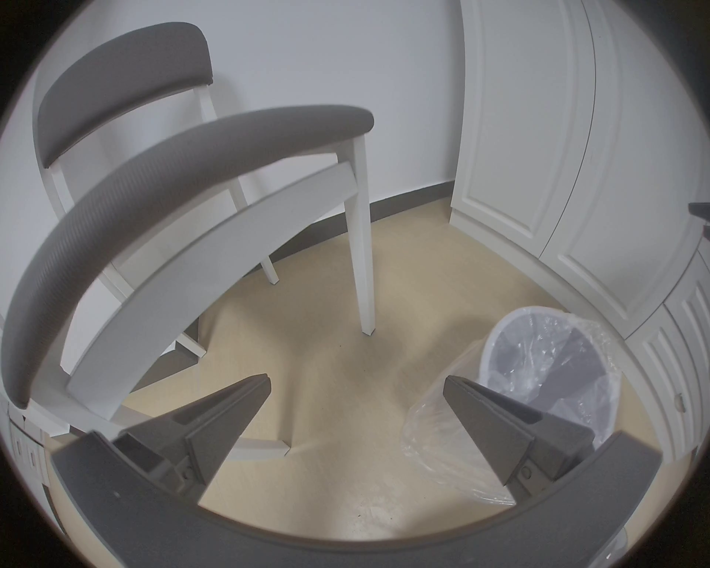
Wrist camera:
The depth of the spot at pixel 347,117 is 12.7cm.
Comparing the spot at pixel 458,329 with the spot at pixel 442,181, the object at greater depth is the spot at pixel 442,181.
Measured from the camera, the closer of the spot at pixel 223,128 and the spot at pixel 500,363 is the spot at pixel 223,128.
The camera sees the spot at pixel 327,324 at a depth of 50.2cm.
